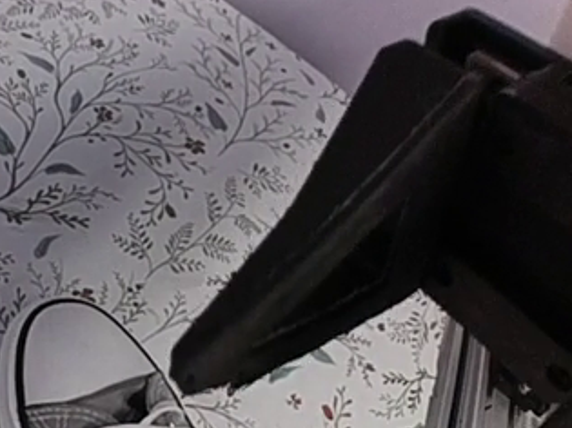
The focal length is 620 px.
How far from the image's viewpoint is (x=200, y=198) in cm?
43.8

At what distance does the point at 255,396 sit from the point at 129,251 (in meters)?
0.12

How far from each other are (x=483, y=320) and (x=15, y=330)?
20.3cm

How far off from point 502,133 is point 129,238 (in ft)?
0.98

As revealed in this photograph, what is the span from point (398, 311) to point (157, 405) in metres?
0.27

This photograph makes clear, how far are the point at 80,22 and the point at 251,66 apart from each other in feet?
0.59

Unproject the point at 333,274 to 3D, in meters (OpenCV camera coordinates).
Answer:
(0.010, 0.013, 0.129)

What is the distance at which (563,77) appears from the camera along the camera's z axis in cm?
12.2

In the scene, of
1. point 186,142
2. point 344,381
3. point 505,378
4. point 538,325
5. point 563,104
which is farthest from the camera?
point 505,378

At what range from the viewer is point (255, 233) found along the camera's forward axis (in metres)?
0.45

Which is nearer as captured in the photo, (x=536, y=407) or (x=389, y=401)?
(x=389, y=401)

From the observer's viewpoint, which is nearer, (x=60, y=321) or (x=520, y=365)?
(x=520, y=365)

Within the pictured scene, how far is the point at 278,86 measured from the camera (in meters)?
0.61

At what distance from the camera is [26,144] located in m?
0.38

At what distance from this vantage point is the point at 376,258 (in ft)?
0.44

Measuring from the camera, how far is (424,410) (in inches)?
16.99

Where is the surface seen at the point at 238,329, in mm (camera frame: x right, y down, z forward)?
(-8, 19, 102)

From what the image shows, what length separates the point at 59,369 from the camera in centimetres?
25.0

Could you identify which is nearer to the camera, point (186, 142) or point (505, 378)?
point (186, 142)

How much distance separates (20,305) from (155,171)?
0.16 m

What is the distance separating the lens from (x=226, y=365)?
10.2cm

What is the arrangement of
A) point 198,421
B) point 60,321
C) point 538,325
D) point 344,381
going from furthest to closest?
1. point 344,381
2. point 198,421
3. point 60,321
4. point 538,325

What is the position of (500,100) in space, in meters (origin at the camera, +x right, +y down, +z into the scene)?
(0.042, -0.022, 0.114)
